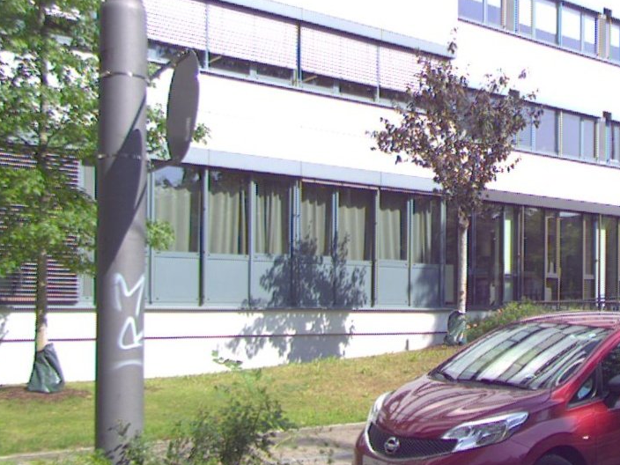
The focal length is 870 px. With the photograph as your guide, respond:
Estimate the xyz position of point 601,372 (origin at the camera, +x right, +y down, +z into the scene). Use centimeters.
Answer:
(254, 116, 730)

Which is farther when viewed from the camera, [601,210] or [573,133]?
[573,133]

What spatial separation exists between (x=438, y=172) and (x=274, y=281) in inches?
156

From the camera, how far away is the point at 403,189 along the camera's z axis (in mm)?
19541

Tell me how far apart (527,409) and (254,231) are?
12127 mm

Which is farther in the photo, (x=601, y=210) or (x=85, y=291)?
(x=601, y=210)

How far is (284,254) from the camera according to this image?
1789 centimetres

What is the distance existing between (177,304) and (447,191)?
5.37m

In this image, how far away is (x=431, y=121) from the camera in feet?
54.8

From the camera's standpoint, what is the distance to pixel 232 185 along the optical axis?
17562 millimetres

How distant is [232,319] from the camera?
17.0 meters

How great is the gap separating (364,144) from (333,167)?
36.9 inches

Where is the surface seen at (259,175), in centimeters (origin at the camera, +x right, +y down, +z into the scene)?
(-95, -107, 1787)

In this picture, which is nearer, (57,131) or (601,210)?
(57,131)

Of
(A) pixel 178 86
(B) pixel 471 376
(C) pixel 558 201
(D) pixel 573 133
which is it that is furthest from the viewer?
(D) pixel 573 133

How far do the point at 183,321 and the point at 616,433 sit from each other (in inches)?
451

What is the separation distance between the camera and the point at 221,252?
17.1 meters

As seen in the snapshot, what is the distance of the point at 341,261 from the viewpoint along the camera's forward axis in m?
18.6

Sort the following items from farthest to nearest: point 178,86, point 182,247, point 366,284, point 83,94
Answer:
1. point 366,284
2. point 182,247
3. point 83,94
4. point 178,86

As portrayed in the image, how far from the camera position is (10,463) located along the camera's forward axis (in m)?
8.26

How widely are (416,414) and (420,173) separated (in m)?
14.0

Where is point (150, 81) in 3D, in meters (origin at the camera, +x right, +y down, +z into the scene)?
(-0.92, -0.85, 5.43)

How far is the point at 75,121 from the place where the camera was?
42.9ft
